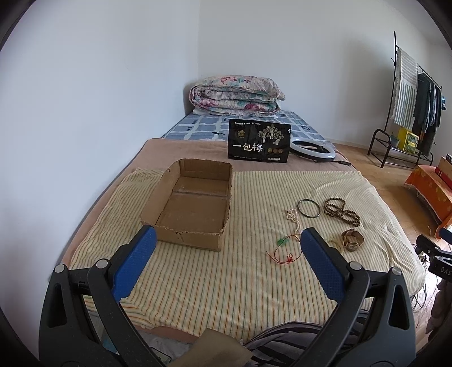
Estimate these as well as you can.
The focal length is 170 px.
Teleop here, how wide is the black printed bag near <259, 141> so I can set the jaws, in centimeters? 15.0 centimeters
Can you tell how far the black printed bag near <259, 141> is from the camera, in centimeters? 62.6 centimeters
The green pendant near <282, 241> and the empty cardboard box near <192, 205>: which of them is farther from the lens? the empty cardboard box
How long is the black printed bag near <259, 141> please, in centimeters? 23.4 centimeters
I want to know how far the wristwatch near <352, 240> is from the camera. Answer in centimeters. 33.0 centimeters
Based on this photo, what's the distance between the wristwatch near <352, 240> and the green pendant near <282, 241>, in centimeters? 19.3 centimeters
